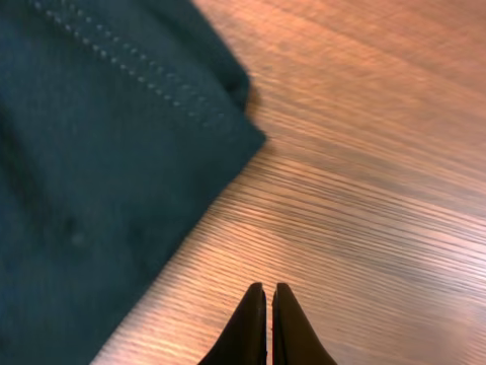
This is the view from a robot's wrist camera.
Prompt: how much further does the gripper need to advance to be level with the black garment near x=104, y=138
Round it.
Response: Roughly 0.07 meters ahead of the tips.

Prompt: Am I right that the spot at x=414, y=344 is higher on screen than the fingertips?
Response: No.

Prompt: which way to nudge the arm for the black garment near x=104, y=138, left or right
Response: Left, I think.

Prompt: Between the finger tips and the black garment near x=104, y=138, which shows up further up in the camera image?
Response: In the camera image, the black garment near x=104, y=138 appears further up.

